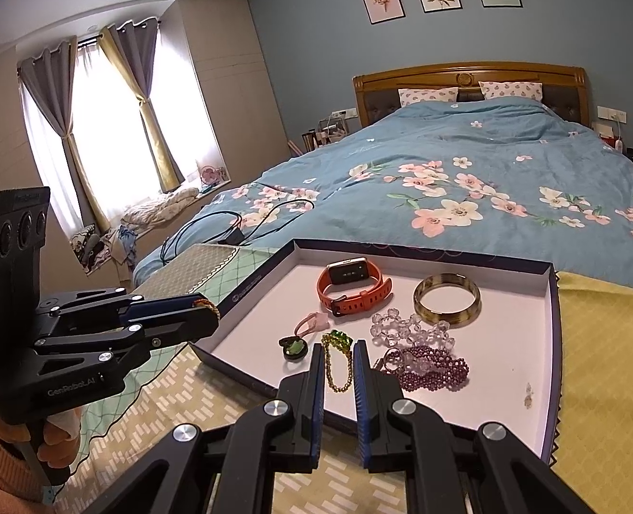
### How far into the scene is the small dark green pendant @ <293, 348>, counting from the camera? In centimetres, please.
The camera is 23.8 centimetres from the small dark green pendant @ <293, 348>.

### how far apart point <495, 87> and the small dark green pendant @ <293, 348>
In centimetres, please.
Around 201.4 centimetres, point to point.

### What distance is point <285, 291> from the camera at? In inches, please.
About 13.0 inches.

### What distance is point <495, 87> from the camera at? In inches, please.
The depth is 55.0 inches.

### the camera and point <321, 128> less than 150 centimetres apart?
no

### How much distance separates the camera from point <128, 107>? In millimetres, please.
Estimated at 1917 millimetres.

